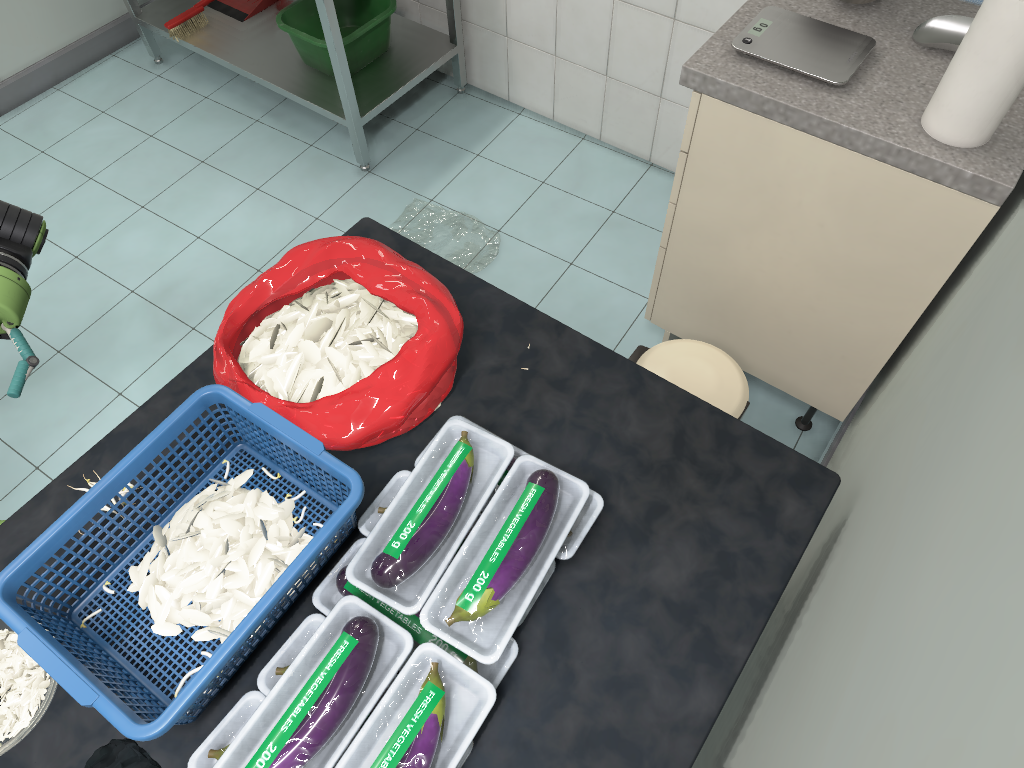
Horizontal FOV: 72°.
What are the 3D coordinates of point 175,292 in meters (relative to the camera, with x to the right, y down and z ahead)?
(-1.038, -0.282, 2.163)

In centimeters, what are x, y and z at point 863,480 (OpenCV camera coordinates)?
(50.5, 13.9, 100.7)

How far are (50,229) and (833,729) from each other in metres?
2.654

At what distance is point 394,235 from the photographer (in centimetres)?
122.8

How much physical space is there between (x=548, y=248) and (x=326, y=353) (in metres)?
1.334

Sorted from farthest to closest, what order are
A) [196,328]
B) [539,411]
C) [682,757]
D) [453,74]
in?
[453,74] → [196,328] → [539,411] → [682,757]

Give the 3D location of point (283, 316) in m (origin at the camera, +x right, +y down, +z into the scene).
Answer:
(-0.345, -0.102, 1.059)

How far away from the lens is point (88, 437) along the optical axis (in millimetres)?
1886

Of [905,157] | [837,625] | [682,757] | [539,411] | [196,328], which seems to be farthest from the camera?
[196,328]

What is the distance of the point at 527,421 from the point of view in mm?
1015

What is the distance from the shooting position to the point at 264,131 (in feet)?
8.488

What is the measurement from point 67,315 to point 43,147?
0.875 meters

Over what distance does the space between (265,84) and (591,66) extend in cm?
112.7

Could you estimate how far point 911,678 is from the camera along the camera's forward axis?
407 mm

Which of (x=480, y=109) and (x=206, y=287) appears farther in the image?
(x=480, y=109)

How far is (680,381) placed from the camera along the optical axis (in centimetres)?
147.7

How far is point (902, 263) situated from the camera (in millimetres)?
1293

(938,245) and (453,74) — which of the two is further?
(453,74)

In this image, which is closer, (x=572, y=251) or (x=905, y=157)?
(x=905, y=157)

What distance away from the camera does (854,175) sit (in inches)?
48.43

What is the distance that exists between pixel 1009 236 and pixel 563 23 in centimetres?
166.4

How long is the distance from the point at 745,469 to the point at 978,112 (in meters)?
0.683

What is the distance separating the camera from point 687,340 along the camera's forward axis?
156.1 centimetres
